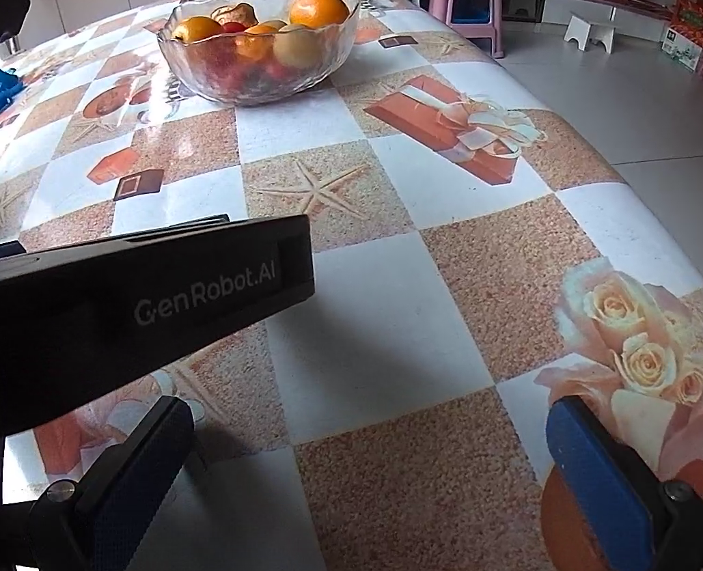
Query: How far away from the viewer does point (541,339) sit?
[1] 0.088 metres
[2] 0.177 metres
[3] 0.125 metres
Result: 3
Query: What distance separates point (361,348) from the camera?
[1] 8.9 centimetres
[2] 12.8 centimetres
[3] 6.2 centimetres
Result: 2
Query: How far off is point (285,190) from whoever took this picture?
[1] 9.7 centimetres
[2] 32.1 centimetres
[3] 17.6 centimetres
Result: 3
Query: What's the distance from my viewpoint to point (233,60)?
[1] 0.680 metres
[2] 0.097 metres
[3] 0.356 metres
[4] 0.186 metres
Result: 4
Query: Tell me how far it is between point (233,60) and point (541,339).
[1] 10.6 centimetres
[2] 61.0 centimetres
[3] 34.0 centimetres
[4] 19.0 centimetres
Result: 4
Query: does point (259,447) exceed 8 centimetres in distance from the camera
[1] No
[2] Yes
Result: 2
